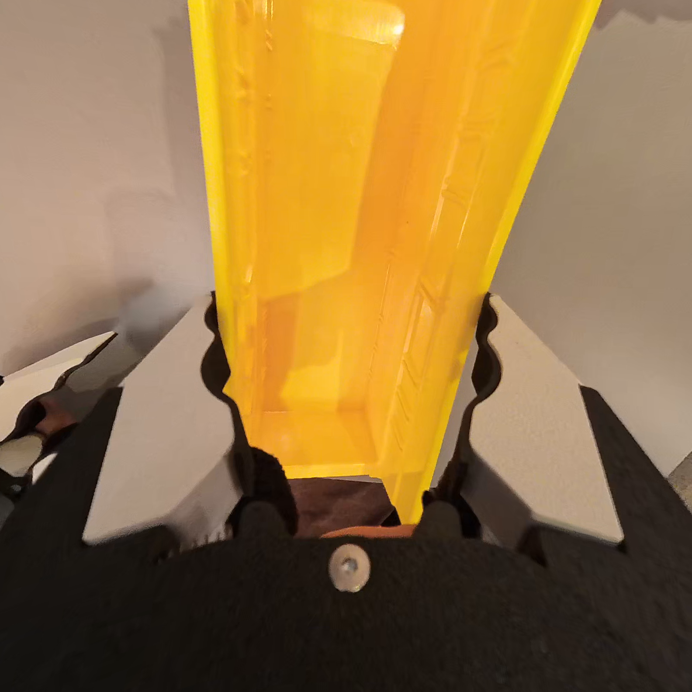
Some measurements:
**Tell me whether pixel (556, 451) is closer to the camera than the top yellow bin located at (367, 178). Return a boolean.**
True

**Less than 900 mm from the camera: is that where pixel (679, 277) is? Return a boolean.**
True

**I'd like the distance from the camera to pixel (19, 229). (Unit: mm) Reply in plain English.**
Pixel (19, 229) lies at roughly 260 mm from the camera.

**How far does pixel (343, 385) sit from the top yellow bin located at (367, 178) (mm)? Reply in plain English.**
The top yellow bin located at (367, 178) and pixel (343, 385) sit about 143 mm from each other.

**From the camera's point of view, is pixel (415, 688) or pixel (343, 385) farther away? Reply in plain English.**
For pixel (343, 385) versus pixel (415, 688), the deeper object is pixel (343, 385).

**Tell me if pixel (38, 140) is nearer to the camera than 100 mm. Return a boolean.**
False

